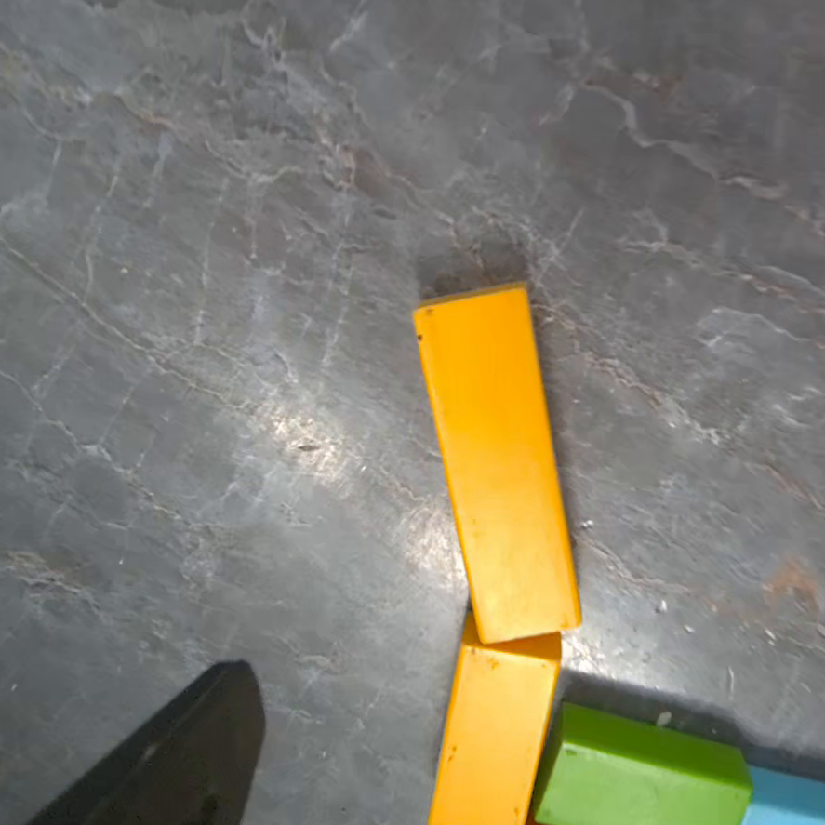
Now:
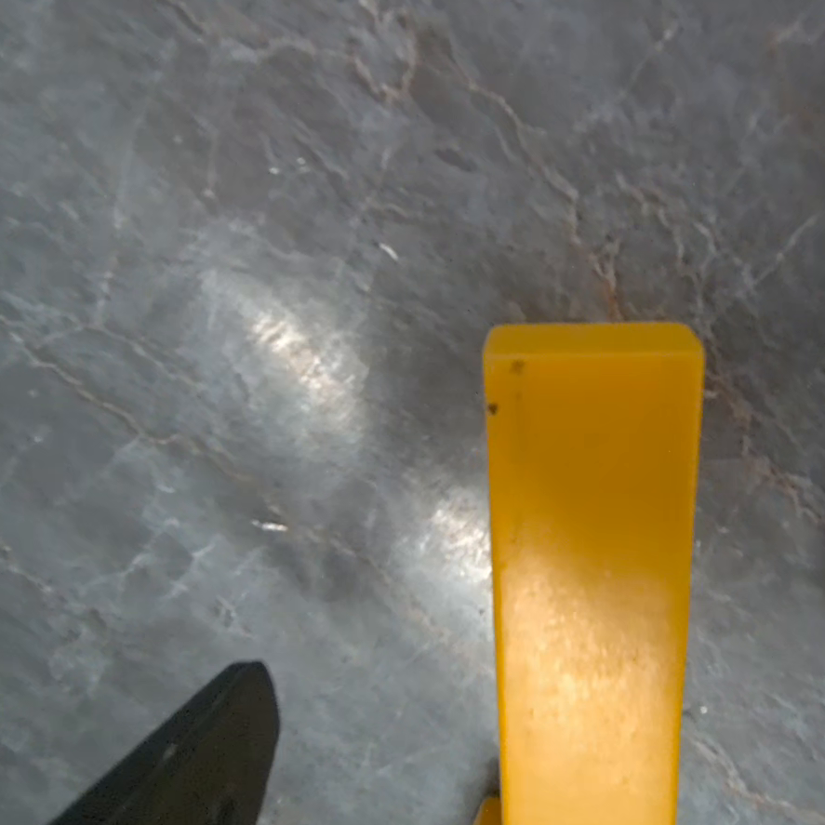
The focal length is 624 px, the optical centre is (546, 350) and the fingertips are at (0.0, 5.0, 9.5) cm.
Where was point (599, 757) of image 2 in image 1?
[520, 543]
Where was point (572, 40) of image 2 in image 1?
[435, 142]
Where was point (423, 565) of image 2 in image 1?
[403, 457]
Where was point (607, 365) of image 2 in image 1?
[476, 303]
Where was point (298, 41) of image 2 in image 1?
[292, 167]
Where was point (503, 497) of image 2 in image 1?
[436, 395]
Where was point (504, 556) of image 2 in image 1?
[444, 432]
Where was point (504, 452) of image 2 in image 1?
[431, 364]
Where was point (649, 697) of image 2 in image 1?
[540, 496]
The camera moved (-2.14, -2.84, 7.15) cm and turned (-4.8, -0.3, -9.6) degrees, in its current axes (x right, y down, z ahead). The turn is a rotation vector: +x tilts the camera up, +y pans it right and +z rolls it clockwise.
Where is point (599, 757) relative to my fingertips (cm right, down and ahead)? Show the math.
Match in image 1: (520, 543)
Lens distortion: small
Corrected for the turn = (520, 543) rotated by (4.8, 0.3, 9.6) degrees = (497, 481)
Disparity in y = 481 − 757 = -276 px
Pixels from centre = 481 − 350 = 131 px
Depth = (focal length × move down − pixels from centre × move ahead) / disparity = (624 × (-2.84) − 131 × 7.15) / (-276) = (-1772.16 − 936.65) / (-276) = -2708.81 / (-276) = 9.8 cm
Right of the camera ≈ 0.8 cm
Down from the camera ≈ 6.0 cm
From the fingertips = (right, down, depth) − fingertips = (0.8, 6.0, 9.8) − (0.0, 5.0, 9.5) = (0.8, 1.0, 0.3) cm
Between the fingers? maybe
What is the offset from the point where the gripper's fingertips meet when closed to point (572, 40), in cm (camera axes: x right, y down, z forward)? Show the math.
Match in image 1: (435, 142)
Lens distortion: small
Corrected for the turn = (435, 142) rotated by (4.8, 0.3, 9.6) degrees = (477, 66)
Disparity in x = 477 − 572 = -95 px
Pixels from centre = 477 − 546 = -69 px
Depth = (focal length × move right − pixels from centre × move ahead) / disparity = (624 × (-2.14) − (-69) × 7.15) / (-95) = (-1335.36 − (-493.35)) / (-95) = -842.01 / (-95) = 8.9 cm
Right of the camera ≈ 0.4 cm
Down from the camera ≈ -4.2 cm
From the fingertips = (right, down, depth) − fingertips = (0.4, -4.2, 8.9) − (0.0, 5.0, 9.5) = (0.4, -9.2, -0.6) cm
Between the fingers? no
